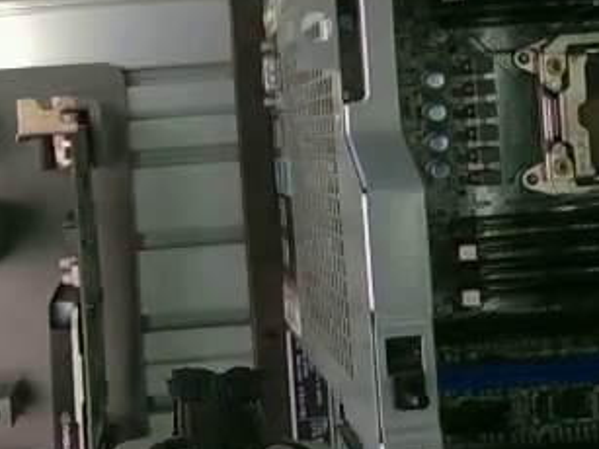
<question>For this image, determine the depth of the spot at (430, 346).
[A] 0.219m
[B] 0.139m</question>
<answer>A</answer>
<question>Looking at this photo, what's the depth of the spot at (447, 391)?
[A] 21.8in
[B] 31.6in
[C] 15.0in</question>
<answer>C</answer>
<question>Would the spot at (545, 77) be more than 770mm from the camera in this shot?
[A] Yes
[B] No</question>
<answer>B</answer>
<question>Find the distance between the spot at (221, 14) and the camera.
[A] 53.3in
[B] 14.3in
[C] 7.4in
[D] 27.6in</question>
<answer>B</answer>
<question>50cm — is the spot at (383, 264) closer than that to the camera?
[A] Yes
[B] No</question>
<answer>A</answer>
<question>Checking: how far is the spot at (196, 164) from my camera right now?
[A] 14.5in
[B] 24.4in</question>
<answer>A</answer>
